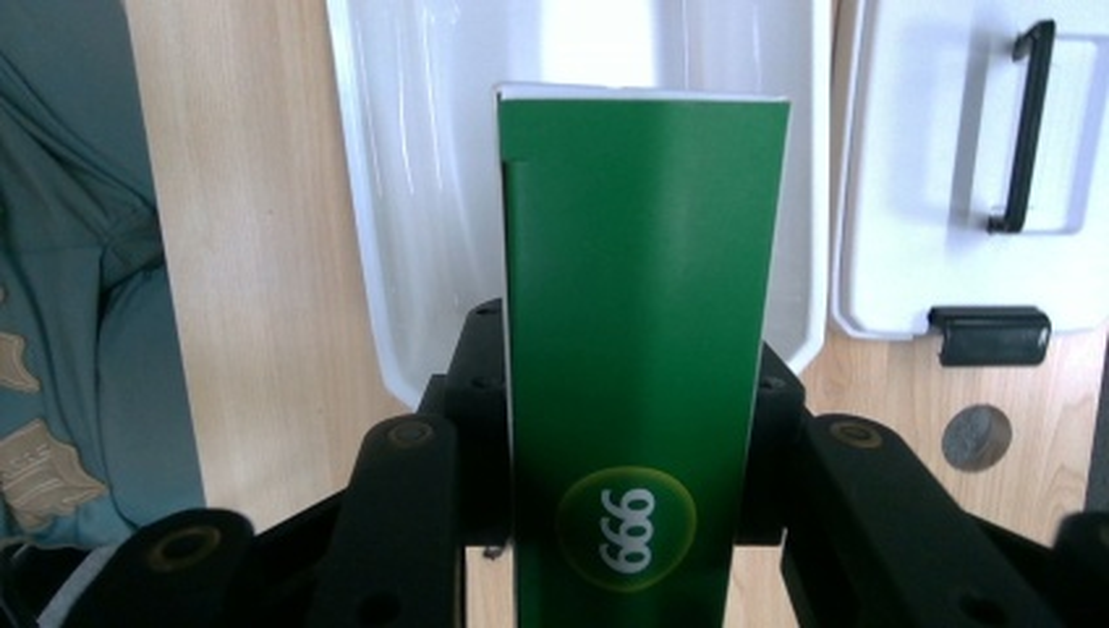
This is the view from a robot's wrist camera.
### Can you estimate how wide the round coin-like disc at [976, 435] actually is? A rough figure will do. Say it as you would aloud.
Five centimetres.

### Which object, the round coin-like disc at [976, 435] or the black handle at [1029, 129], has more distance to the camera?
The round coin-like disc.

